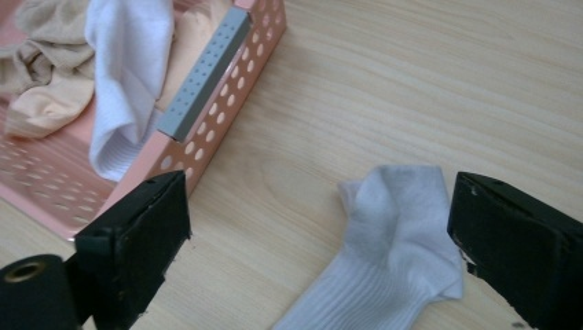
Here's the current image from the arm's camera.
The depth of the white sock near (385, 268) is 8 inches.
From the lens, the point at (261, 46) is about 9 inches away.
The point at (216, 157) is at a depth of 9 inches.
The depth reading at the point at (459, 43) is 9 inches.
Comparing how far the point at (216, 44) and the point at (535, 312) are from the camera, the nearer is the point at (535, 312).
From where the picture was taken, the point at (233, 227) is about 8 inches away.
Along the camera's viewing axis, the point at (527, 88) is 8 inches out.
